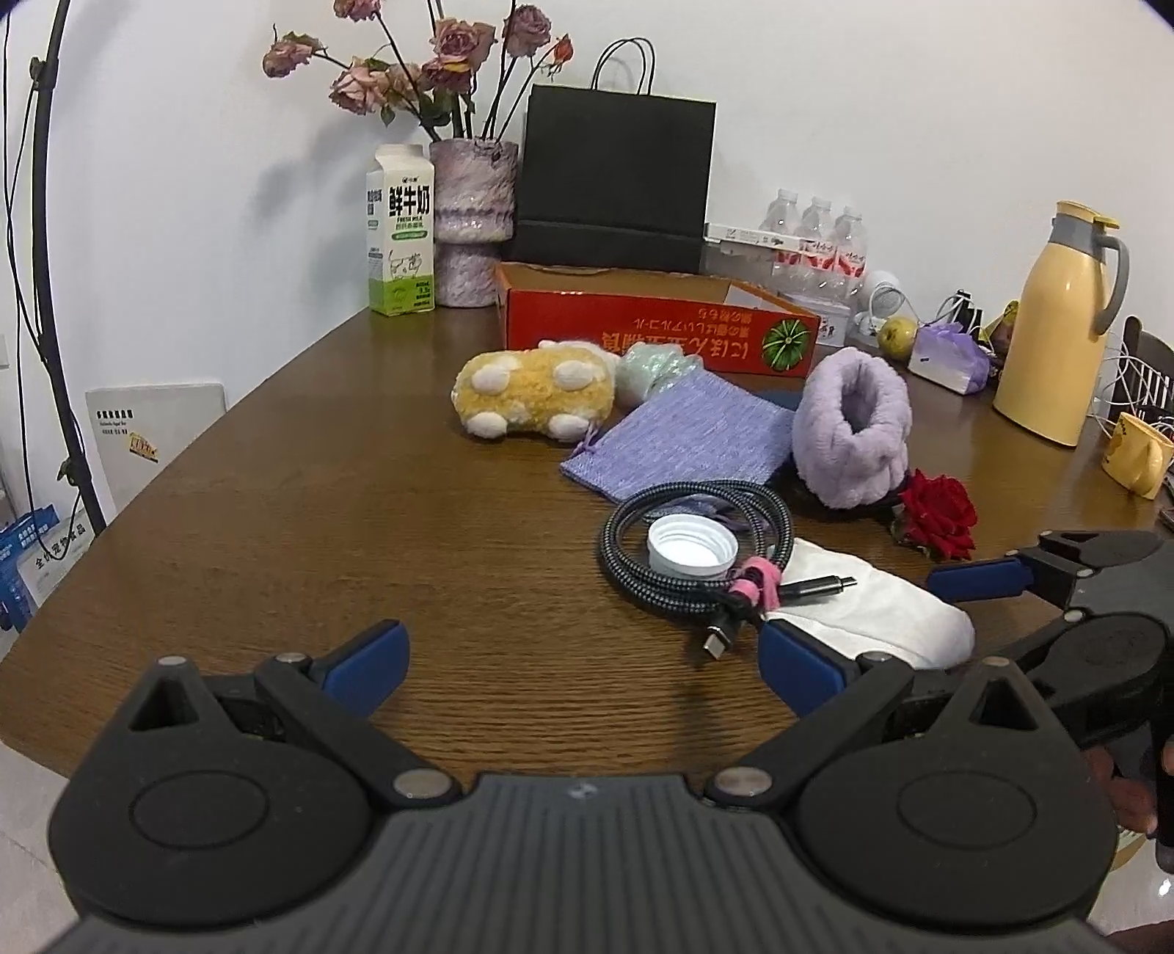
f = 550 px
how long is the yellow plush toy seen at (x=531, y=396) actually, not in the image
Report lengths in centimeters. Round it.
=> 10 cm
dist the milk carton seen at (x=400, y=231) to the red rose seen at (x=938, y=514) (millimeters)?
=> 658 mm
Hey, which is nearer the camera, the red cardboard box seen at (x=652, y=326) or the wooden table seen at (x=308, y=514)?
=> The wooden table
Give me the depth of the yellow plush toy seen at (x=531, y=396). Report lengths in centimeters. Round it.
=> 33 cm
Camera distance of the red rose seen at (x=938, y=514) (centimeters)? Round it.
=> 27 cm
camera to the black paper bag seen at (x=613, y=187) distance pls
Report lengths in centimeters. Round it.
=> 65 cm
